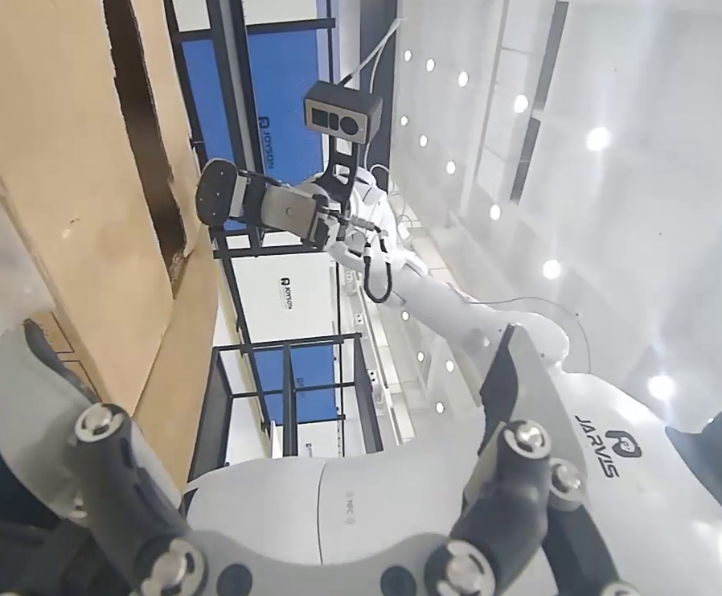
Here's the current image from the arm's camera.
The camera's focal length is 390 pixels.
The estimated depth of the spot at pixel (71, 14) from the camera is 0.17m.
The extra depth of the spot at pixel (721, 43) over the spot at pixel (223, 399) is 0.78m.
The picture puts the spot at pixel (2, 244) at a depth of 0.13m.
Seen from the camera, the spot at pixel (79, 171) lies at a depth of 0.18m.
